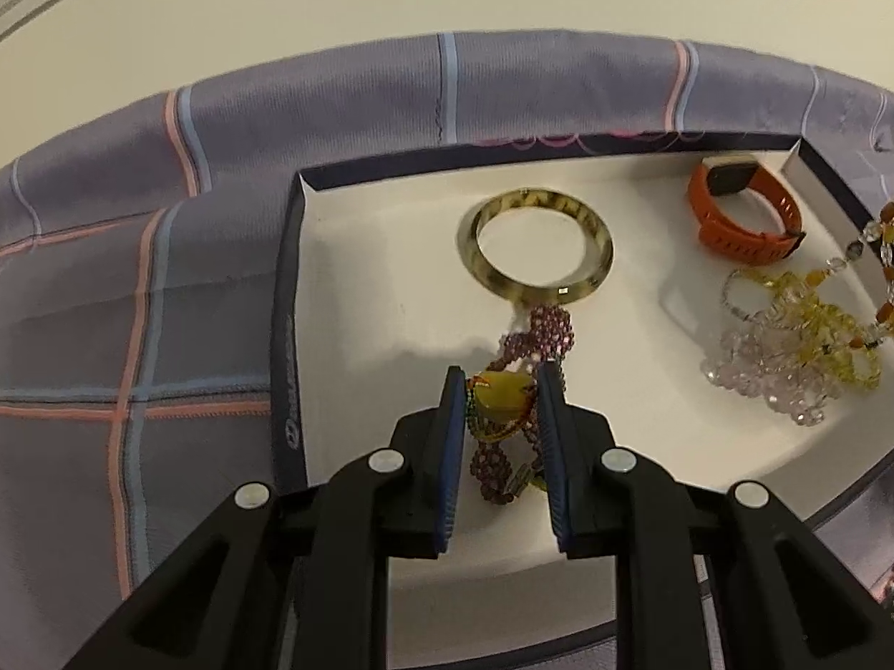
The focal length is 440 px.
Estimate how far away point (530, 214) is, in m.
0.202
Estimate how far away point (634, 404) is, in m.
0.148
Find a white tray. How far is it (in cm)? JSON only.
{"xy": [390, 307], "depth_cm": 16.7}
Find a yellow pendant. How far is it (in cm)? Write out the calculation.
Pixel: (502, 394)
Edge pixels: (501, 371), (501, 424)
Apparent size = 424 − 371 = 53 px
Physical size ≈ 1.5 cm
Distance from the camera = focal length × physical size ÷ apparent size = 440 × 1.5 ÷ 53 = 12.5 cm
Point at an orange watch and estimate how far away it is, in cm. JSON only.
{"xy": [716, 177], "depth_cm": 21.0}
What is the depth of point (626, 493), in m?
0.070
